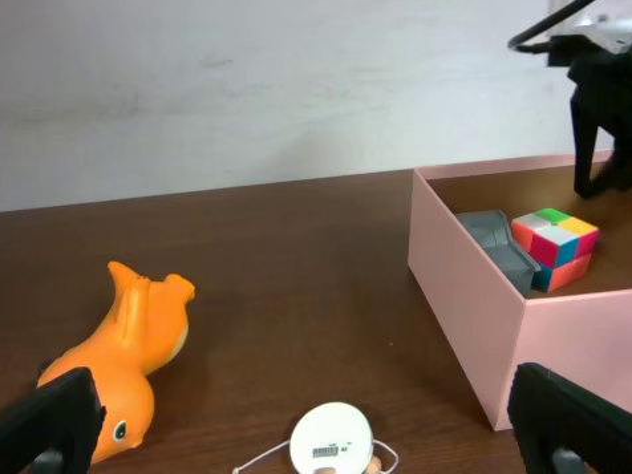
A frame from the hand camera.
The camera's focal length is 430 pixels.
- Before grasping the orange toy, should you move the gripper right?
A. No B. Yes
- A.
- Before grasping the colour cube, should you move the gripper right?
A. No B. Yes
- B.
- Along the approach direction, how far is the orange toy past the fingertips?
A. 8.6cm B. 14.9cm C. 5.0cm
- B.
